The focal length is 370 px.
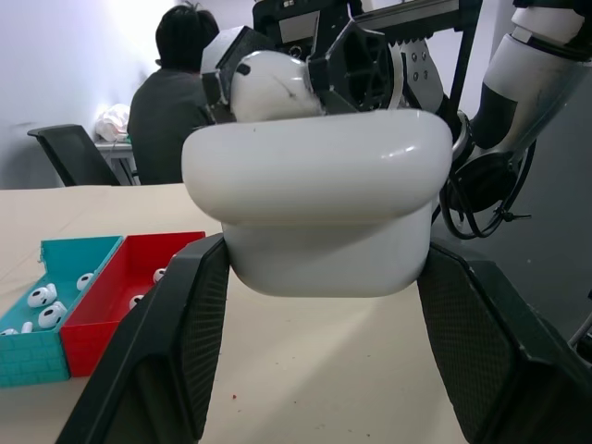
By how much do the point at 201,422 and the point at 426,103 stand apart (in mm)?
226

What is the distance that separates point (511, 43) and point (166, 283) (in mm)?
324

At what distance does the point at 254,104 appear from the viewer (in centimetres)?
9.1

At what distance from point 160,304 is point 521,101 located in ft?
1.055

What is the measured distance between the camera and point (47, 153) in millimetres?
932

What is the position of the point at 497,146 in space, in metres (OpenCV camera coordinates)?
(0.174, -0.066, 0.311)

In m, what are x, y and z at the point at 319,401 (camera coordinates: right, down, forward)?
(0.016, 0.119, 0.242)

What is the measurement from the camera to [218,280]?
0.282 ft

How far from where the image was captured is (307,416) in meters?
0.231

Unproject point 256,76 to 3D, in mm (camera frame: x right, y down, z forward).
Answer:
(-9, -36, 88)

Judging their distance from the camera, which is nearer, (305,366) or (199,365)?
(199,365)

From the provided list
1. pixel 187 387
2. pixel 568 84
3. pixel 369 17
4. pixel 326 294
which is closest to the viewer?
pixel 187 387

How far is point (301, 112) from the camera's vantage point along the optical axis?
90 millimetres

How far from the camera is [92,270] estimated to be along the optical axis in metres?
0.378

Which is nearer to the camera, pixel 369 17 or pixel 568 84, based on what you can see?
pixel 369 17

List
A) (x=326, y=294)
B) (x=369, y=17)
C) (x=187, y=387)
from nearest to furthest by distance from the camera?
(x=187, y=387) → (x=326, y=294) → (x=369, y=17)

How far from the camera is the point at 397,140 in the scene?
6.8 centimetres

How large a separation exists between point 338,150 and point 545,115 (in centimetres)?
30.2

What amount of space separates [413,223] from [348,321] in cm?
26.2

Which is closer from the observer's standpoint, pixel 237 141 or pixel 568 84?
pixel 237 141

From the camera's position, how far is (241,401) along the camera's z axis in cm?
24.0

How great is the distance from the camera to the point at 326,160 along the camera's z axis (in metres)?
0.068
